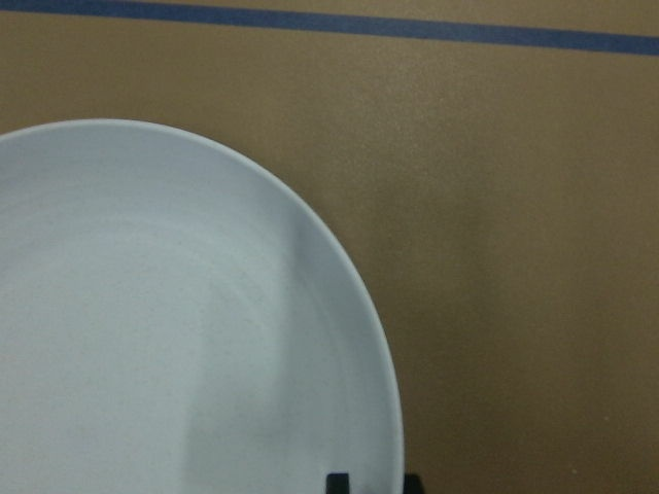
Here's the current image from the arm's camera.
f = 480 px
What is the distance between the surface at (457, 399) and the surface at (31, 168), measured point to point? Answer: 18.2 centimeters
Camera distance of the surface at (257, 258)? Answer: 18.1 centimeters
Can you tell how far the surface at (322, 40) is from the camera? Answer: 21.9 centimeters
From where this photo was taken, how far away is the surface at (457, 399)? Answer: 17.3 centimeters
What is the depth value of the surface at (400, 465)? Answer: 14.7 centimeters
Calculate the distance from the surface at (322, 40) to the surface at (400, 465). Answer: 17.9 centimeters
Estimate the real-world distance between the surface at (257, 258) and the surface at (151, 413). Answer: 6.9 centimeters
